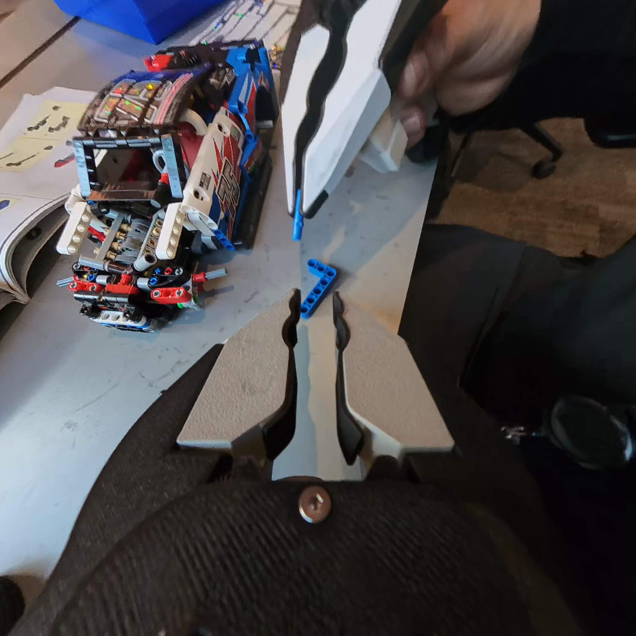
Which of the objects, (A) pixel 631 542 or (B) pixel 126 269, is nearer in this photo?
(A) pixel 631 542

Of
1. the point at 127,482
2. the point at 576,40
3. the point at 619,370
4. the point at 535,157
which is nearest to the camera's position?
the point at 127,482

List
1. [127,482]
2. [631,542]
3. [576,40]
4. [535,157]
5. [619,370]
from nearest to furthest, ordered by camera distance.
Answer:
[127,482] < [631,542] < [619,370] < [576,40] < [535,157]

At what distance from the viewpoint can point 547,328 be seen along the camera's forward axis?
180mm

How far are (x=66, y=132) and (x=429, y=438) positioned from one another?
458 mm

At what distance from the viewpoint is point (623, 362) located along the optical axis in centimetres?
13.0

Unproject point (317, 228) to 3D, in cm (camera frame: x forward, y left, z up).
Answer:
(21.1, 0.1, 7.1)

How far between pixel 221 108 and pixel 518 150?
1367 mm

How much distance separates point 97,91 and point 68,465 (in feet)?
1.401

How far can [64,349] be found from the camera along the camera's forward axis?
0.195 metres

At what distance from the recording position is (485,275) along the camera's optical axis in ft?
0.887

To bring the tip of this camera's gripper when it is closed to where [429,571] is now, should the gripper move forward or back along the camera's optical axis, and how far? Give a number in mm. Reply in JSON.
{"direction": "back", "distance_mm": 110}

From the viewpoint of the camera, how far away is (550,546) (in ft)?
0.159

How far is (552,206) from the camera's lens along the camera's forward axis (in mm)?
978

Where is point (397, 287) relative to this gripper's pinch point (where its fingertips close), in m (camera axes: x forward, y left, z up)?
(0.032, -0.055, 0.006)

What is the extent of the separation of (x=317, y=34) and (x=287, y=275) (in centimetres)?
13.3

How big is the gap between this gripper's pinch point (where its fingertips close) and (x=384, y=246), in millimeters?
77

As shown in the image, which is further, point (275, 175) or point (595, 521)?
point (275, 175)

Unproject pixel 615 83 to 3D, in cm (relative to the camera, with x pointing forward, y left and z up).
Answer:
(18.5, -20.6, 16.2)

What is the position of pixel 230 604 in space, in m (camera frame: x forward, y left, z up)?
(0.039, 0.013, -0.042)

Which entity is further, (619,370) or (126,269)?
(126,269)

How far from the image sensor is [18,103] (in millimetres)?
343

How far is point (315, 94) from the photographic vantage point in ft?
0.456

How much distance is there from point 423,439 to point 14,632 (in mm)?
77

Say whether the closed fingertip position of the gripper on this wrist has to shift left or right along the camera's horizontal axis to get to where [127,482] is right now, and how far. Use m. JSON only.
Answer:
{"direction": "left", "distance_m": 0.040}

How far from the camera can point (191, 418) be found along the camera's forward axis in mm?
69

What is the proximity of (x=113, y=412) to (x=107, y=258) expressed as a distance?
10.2 cm
